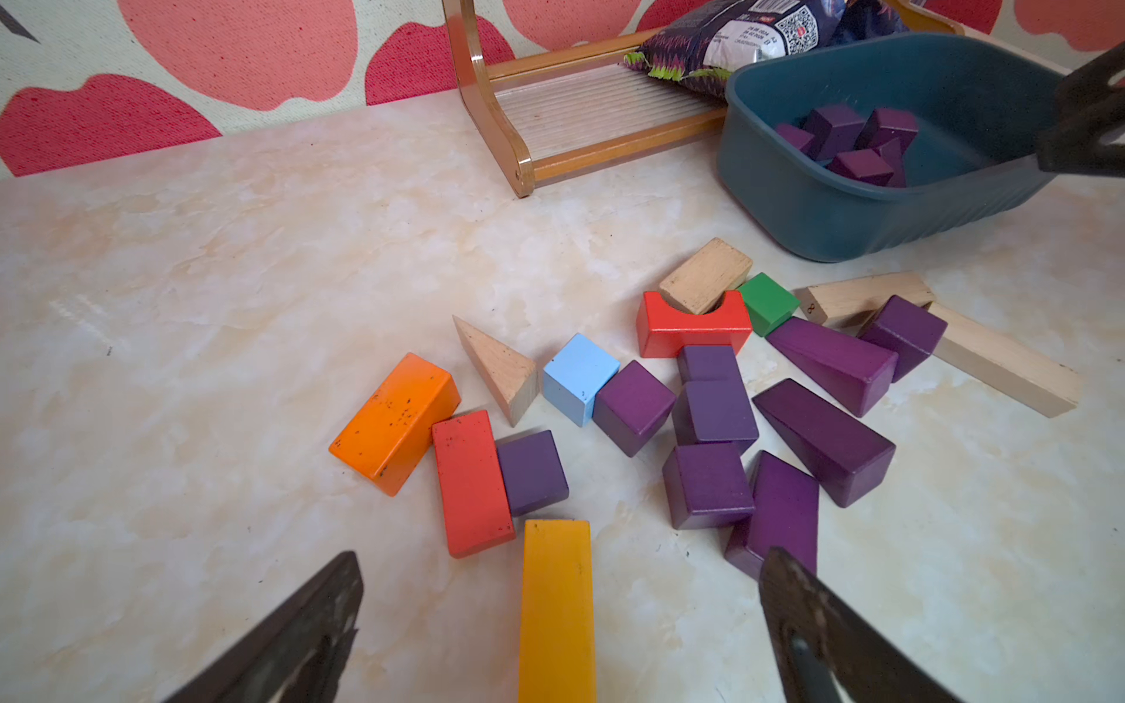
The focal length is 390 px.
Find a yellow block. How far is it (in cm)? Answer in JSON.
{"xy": [556, 628], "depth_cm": 15.4}
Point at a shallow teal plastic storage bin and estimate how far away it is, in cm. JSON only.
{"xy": [978, 94], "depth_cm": 31.2}
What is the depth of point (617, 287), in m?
0.274
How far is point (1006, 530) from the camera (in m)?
0.186
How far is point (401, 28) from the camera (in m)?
0.414
